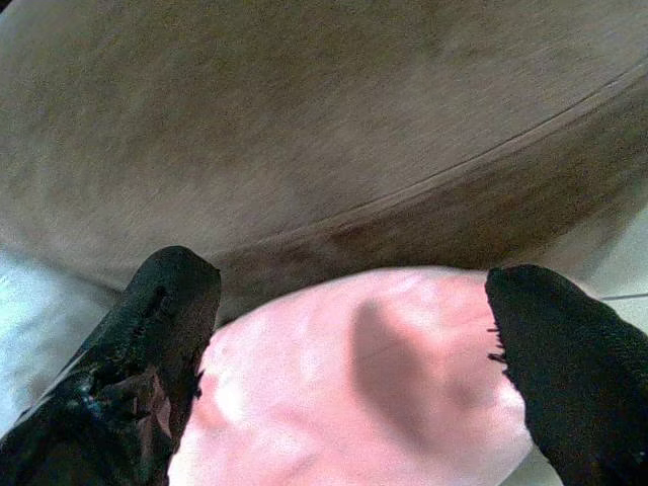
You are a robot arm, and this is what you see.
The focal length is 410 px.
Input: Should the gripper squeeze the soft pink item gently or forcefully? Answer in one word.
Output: Gently
Input: What's the distance from my viewpoint to pixel [37, 187]?
Output: Maybe 223 mm.
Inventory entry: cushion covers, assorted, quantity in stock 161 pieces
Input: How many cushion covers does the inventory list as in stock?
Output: 161 pieces
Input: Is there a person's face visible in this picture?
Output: No, there is no face in view.
Input: Compute the norm of the vector from pixel [209, 197] to the pink pillow seen at [354, 396].
Output: Close to 117 mm.
Input: Give the depth of the pink pillow seen at [354, 396] relative to the camera.
Output: About 168 mm.
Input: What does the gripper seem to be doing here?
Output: Grasping a soft item
